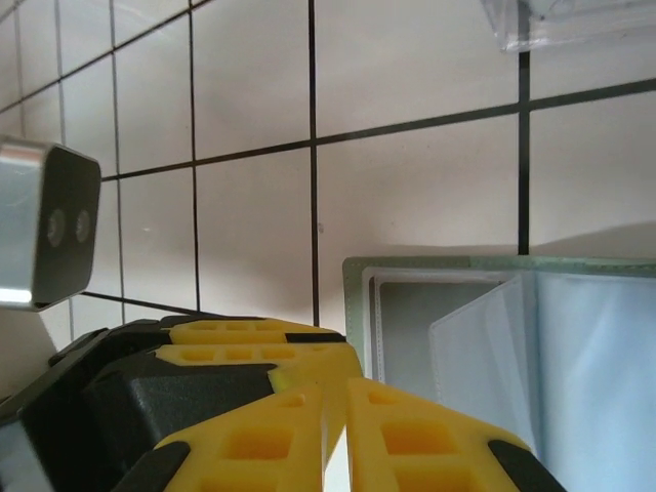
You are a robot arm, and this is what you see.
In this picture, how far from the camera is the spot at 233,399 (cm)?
Roughly 10.3 cm.
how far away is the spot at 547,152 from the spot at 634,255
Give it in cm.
Roughly 4.5 cm.
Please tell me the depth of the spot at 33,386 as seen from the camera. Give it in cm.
Roughly 10.2 cm.
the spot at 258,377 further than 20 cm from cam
Nope.
